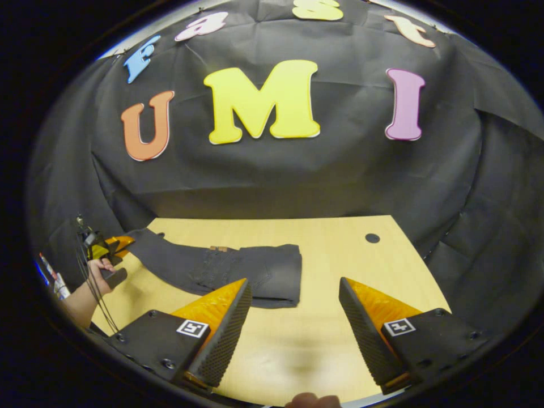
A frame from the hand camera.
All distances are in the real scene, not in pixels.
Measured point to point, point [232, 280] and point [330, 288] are 25 centimeters apart.
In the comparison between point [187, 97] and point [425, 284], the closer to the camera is point [425, 284].
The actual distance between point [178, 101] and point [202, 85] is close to 12 centimeters.
